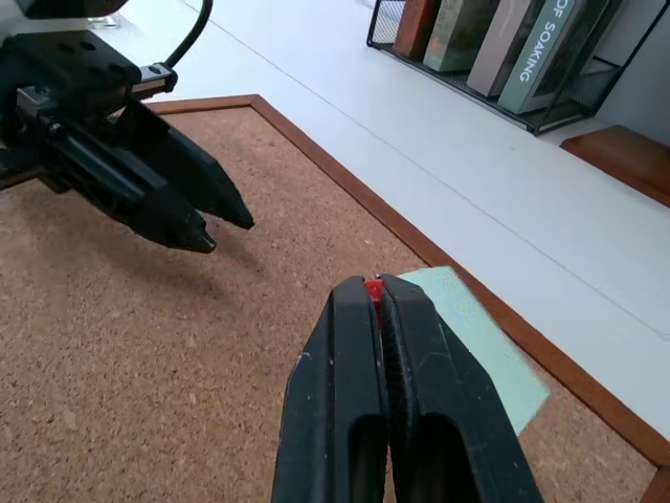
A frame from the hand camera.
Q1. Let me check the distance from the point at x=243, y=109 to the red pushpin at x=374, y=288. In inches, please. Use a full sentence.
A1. Measured in 3D, the distance from the point at x=243, y=109 to the red pushpin at x=374, y=288 is 11.9 inches.

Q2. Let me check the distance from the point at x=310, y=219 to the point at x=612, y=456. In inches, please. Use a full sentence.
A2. Measured in 3D, the distance from the point at x=310, y=219 to the point at x=612, y=456 is 7.4 inches.

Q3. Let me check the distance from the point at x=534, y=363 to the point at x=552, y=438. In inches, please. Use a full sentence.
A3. Measured in 3D, the distance from the point at x=534, y=363 to the point at x=552, y=438 is 1.5 inches.

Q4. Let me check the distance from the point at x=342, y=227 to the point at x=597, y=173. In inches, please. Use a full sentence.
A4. Measured in 3D, the distance from the point at x=342, y=227 to the point at x=597, y=173 is 15.8 inches.

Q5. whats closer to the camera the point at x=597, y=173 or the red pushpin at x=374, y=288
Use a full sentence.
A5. The point at x=597, y=173 and the red pushpin at x=374, y=288 differ in depth, and the closer of them is the red pushpin at x=374, y=288.

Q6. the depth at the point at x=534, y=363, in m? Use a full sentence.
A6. Measured from the camera, the point at x=534, y=363 is 0.203 metres away.

